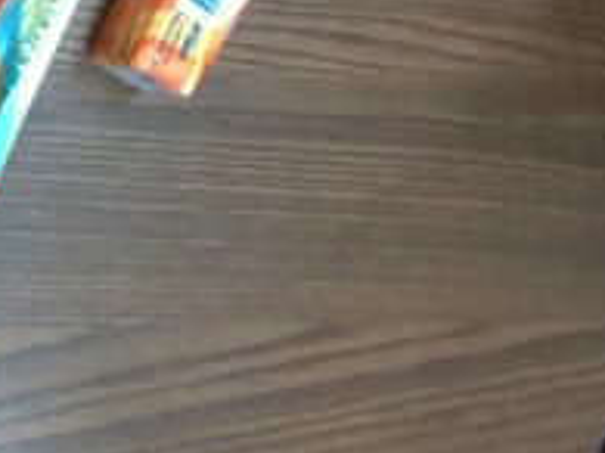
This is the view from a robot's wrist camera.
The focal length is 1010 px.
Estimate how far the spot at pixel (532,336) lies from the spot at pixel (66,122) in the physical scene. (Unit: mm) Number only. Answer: 244
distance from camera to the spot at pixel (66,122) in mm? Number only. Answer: 386
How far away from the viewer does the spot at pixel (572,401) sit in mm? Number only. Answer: 525
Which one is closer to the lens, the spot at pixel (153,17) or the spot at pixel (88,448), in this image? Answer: spot at pixel (153,17)
